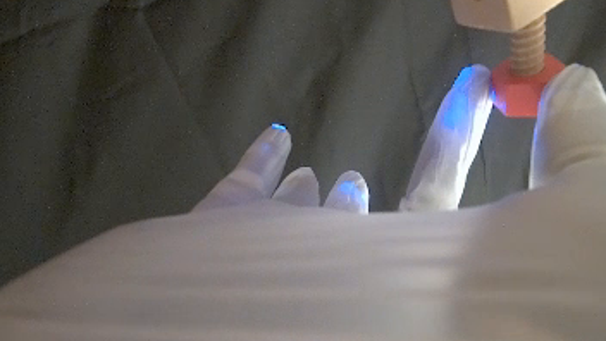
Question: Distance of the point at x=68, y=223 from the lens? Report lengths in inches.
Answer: I'd say 20.4 in.

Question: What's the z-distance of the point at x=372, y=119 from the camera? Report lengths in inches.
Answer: About 20.8 in.

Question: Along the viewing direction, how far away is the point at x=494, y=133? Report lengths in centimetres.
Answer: Somewhere near 56.8 cm.

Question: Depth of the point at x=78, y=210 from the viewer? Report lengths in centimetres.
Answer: It's about 51.5 cm away.

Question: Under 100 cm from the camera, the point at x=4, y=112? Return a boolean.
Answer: true

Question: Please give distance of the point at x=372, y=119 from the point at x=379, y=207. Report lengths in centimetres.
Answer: Straight line: 13.0 cm.

